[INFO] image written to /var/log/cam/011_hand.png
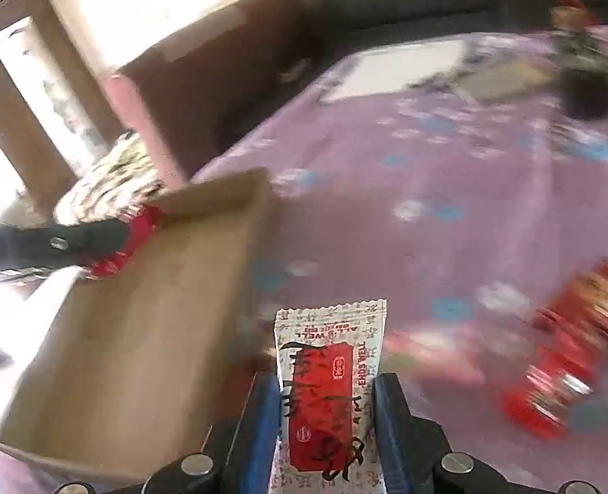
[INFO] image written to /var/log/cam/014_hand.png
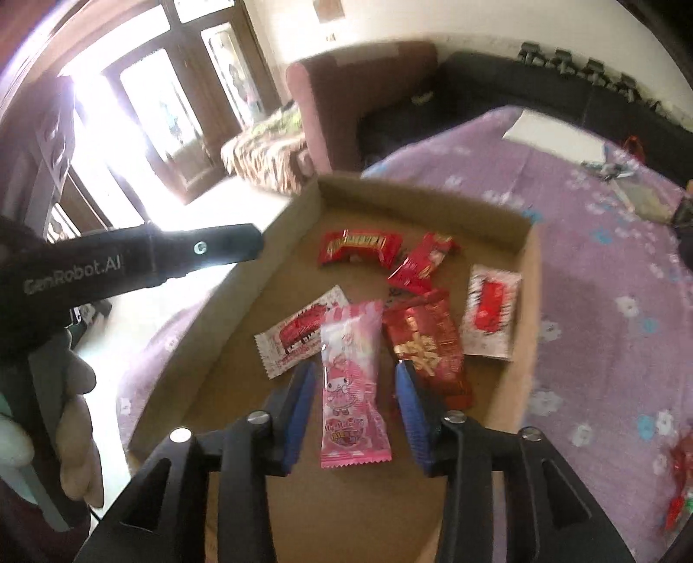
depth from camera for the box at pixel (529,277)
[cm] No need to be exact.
It's 16cm away.

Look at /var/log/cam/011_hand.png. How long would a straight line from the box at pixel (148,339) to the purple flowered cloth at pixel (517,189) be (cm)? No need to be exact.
They're about 32cm apart.

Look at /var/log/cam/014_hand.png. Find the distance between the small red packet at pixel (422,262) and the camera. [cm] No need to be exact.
Depth: 19cm.

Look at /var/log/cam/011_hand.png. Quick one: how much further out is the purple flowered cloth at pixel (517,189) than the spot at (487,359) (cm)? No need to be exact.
9cm.

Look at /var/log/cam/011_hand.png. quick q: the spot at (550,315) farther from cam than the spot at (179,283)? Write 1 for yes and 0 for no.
0

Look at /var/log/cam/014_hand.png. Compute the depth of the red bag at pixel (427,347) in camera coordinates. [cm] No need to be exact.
It's about 15cm away.

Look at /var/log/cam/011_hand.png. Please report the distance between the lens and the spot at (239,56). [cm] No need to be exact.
Approximately 154cm.

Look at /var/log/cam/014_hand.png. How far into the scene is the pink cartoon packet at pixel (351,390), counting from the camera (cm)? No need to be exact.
Roughly 14cm from the viewpoint.

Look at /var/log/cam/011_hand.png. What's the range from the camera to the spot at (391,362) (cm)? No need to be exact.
About 23cm.

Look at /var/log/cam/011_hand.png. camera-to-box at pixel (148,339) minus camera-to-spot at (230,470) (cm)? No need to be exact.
Around 26cm, I think.

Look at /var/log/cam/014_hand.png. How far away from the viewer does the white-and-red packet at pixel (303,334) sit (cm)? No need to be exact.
17cm, roughly.

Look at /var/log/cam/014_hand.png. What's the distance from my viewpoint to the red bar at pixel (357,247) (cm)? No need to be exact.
Approximately 20cm.

